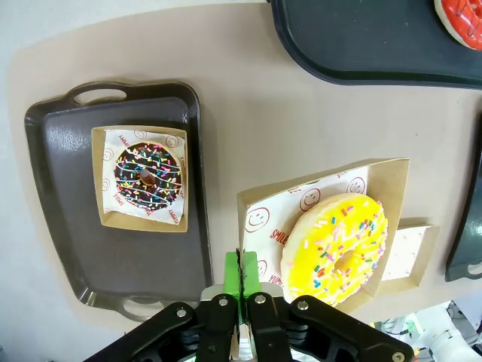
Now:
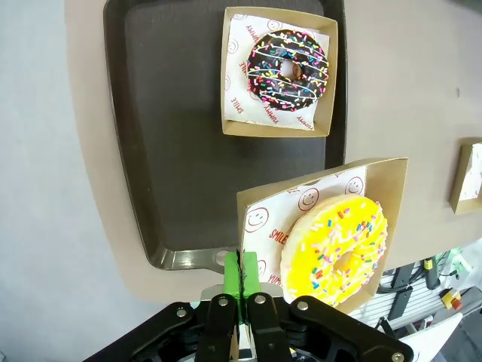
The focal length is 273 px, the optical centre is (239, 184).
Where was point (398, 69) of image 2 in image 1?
[280, 161]
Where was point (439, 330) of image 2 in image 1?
out of view
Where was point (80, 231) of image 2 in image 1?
hidden
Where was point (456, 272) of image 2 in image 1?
[408, 331]
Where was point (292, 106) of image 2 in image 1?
[149, 209]
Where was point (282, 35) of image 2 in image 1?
[134, 150]
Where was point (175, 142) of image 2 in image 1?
[84, 220]
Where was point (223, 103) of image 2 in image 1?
[100, 201]
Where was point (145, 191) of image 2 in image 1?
[70, 250]
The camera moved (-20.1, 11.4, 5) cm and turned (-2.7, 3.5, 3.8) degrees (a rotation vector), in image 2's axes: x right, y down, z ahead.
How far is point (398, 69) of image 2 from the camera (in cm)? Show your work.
In image 1: (280, 161)
Lens distortion: too large to triangulate
Estimated depth ≈ 32.6 cm
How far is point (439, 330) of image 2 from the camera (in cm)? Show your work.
In image 1: out of view, so can't triangulate
Estimated depth ≈ 83.2 cm
